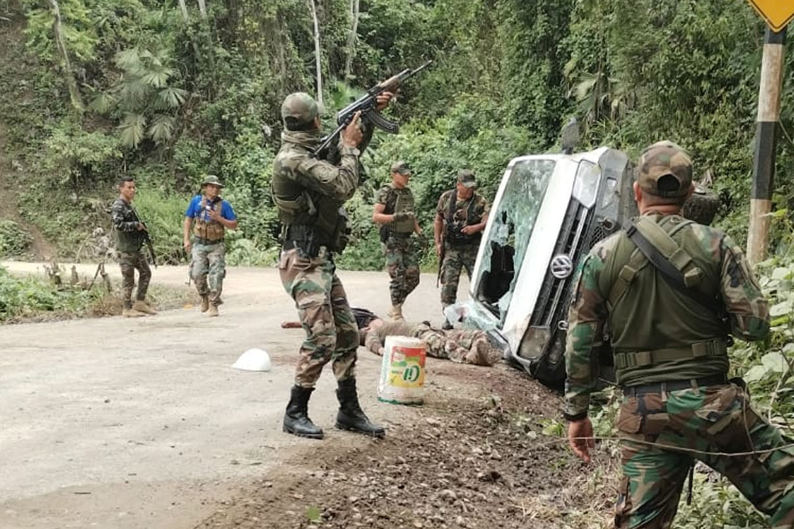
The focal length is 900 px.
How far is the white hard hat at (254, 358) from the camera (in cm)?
772.3
